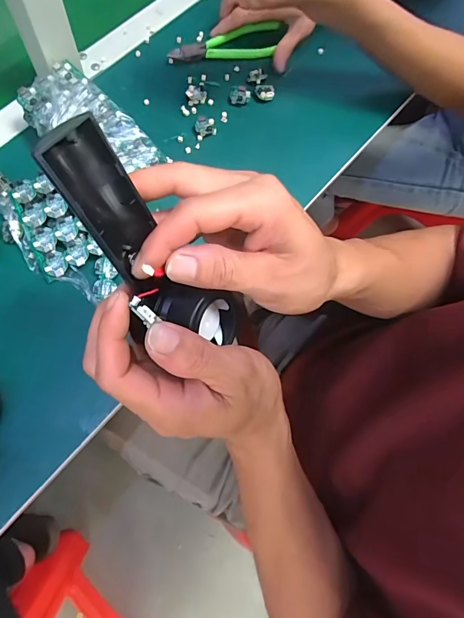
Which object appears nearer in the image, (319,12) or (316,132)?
(319,12)

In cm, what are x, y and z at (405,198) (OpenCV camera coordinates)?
(28.6, -19.6, 66.8)

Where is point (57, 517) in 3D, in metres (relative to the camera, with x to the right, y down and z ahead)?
(-0.397, 0.454, 0.859)

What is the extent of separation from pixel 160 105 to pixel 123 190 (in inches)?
11.43

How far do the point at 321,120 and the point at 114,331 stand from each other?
0.383 meters

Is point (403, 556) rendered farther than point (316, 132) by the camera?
No

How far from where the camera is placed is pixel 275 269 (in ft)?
0.697

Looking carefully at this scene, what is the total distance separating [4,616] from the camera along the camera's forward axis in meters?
0.482

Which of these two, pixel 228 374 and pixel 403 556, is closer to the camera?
pixel 228 374

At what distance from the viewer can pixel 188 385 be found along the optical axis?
0.718ft

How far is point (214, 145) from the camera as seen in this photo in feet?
1.394

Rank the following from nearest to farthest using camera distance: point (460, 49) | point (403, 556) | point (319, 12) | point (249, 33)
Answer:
point (403, 556) → point (319, 12) → point (460, 49) → point (249, 33)

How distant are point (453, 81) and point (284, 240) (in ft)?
1.187

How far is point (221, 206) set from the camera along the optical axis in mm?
196

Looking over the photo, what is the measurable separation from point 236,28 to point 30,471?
1.788ft

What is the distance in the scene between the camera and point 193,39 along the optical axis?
1.450 ft

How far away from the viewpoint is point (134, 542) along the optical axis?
923 millimetres

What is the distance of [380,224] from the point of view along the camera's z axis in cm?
88.4

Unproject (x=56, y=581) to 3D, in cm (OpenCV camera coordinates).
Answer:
(-35.6, 52.9, 77.9)

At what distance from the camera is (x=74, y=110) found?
0.354 metres

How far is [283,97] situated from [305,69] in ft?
0.164

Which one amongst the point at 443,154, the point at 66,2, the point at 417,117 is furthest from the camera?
the point at 66,2

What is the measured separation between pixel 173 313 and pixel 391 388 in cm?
18.5
